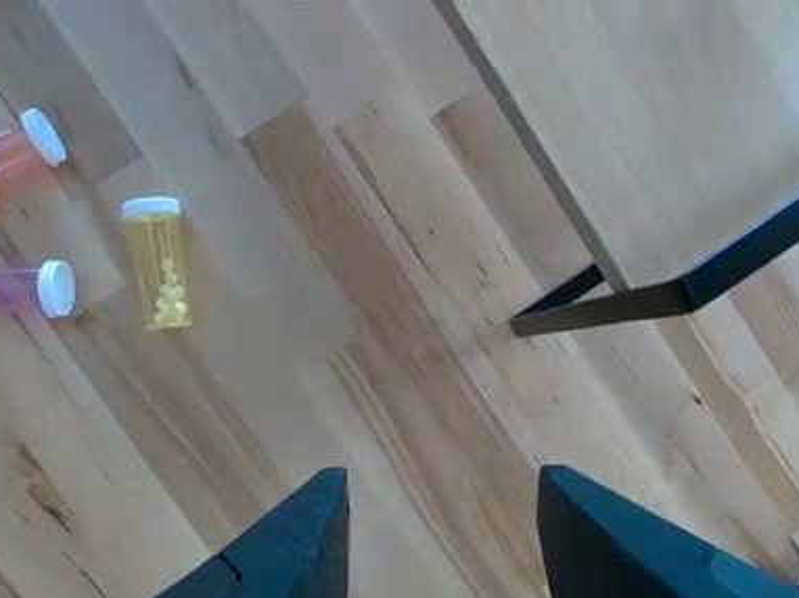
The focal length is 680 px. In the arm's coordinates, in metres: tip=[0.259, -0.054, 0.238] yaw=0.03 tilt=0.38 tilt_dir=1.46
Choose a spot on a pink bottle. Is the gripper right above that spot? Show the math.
Pink bottle: at (11, 157)
Going straight down, the gripper lands at: (383, 420)
Error right in the picture ≈ -0.188 m
Error up in the picture ≈ 0.132 m
Picture right, in the arm's axes = (cos(yaw), sin(yaw)) = (cos(0.03), sin(0.03)) = (1.000, 0.030)
Picture up, in the arm's axes = (-sin(yaw), cos(yaw)) = (-0.030, 1.000)
Move = error right * picture right + error up * picture up = -0.188 * (1.000, 0.030) + 0.132 * (-0.030, 1.000) = (-0.192, 0.126) m
New position = tip + move = (0.259, -0.054) + (-0.192, 0.126) = (0.067, 0.072) m
Length of the move = sqrt((-0.192)^2 + 0.126^2) = 0.230 m
Lined up (within 0.02 m)? 0.230 >= 0.02, so no
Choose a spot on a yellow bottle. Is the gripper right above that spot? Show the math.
Yellow bottle: at (151, 216)
Going straight down, the gripper lands at: (383, 420)
Error right in the picture ≈ -0.118 m
Error up in the picture ≈ 0.103 m
Picture right, in the arm's axes = (cos(yaw), sin(yaw)) = (cos(0.03), sin(0.03)) = (1.000, 0.030)
Picture up, in the arm's axes = (-sin(yaw), cos(yaw)) = (-0.030, 1.000)
Move = error right * picture right + error up * picture up = -0.118 * (1.000, 0.030) + 0.103 * (-0.030, 1.000) = (-0.121, 0.099) m
New position = tip + move = (0.259, -0.054) + (-0.121, 0.099) = (0.138, 0.045) m
Length of the move = sqrt((-0.121)^2 + 0.099^2) = 0.156 m
Lined up (within 0.02 m)? 0.156 >= 0.02, so no
